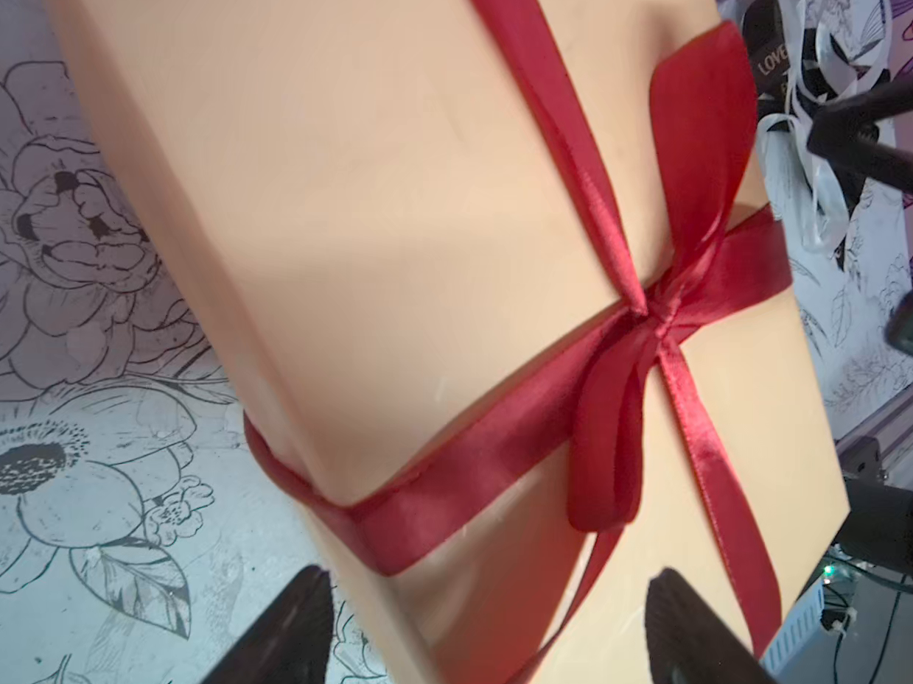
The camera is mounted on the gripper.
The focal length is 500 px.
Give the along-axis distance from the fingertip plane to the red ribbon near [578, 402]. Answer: The red ribbon near [578, 402] is 36 mm ahead.
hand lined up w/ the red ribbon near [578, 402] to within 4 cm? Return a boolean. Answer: true
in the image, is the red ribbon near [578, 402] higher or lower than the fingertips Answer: In the image, the red ribbon near [578, 402] appears higher than the fingertips.
